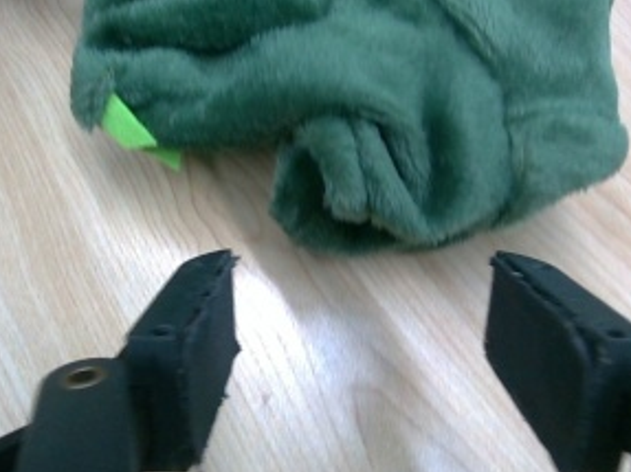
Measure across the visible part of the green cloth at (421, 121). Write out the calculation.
Real span ≈ 14.1 cm
Opposite edges: (80, 121), (618, 121)
Span in pixels = 618 − 80 = 538 px
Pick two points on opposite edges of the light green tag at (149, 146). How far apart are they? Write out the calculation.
Real span ≈ 2.3 cm
Opposite edges: (105, 109), (174, 168)
Span in pixels = √((174 − 105)² + (168 − 109)²) = 91 px
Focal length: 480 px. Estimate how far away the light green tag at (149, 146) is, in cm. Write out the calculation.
Distance = focal length × real span ÷ span in pixels = 480 × 2.3 ÷ 91 = 12.1 cm
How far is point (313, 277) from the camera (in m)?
0.146
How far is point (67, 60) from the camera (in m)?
0.166
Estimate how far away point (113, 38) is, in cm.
12.2
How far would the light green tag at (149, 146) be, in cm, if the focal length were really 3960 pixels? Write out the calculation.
Distance = focal length × real span ÷ span in pixels = 3960 × 2.3 ÷ 91 = 100.1 cm
